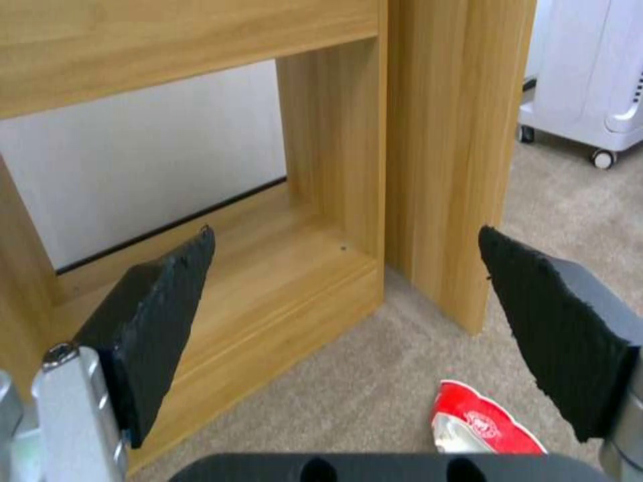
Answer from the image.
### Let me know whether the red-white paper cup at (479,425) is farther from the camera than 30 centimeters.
Yes.

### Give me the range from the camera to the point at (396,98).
Around 60.0 centimeters.

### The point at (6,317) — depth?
Around 42.9 centimeters.

